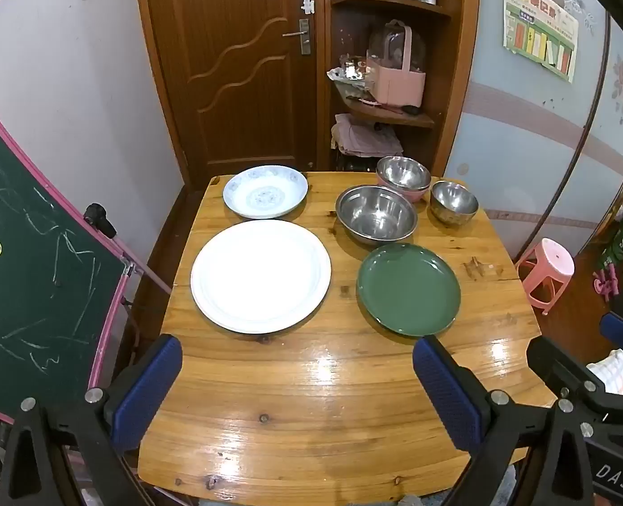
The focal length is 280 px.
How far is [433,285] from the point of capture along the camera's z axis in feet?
1.407

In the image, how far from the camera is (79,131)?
0.637m

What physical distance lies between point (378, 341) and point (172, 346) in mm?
335

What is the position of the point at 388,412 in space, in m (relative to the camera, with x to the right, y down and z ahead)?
(0.104, 0.207, 0.309)

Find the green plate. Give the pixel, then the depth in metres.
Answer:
(408, 291), 0.424 metres

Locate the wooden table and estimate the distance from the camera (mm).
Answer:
(319, 403), 319 mm

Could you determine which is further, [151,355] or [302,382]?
[302,382]

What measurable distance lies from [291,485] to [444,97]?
1006 millimetres

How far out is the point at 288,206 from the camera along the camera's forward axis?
54.8cm

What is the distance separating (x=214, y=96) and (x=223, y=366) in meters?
1.389

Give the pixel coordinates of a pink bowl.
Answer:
(415, 195)

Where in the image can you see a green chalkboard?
[5,246]

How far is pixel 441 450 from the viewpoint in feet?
0.873

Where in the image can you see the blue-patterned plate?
[266, 192]

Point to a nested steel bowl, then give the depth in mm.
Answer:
(403, 175), 575 mm

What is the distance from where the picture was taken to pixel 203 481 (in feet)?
0.781

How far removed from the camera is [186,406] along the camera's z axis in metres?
0.305

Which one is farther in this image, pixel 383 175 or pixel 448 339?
pixel 383 175

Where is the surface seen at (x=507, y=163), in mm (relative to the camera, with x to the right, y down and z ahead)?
(792, -359, 860)

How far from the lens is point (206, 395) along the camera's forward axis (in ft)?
1.048

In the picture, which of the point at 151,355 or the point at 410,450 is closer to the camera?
the point at 151,355

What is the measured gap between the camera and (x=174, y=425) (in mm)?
285

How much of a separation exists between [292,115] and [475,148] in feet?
3.123
